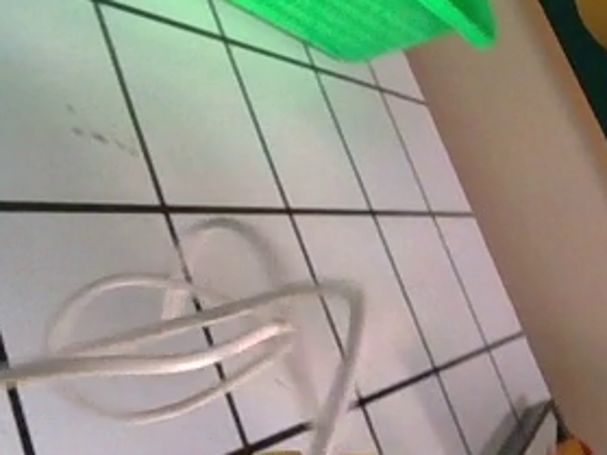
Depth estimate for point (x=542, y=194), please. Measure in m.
0.731 meters

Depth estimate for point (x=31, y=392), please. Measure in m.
0.257 meters

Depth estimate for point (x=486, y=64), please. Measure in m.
0.756 meters

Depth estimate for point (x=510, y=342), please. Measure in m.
0.635 meters

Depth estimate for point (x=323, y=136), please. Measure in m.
0.510 meters

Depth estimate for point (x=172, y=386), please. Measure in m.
0.310 meters

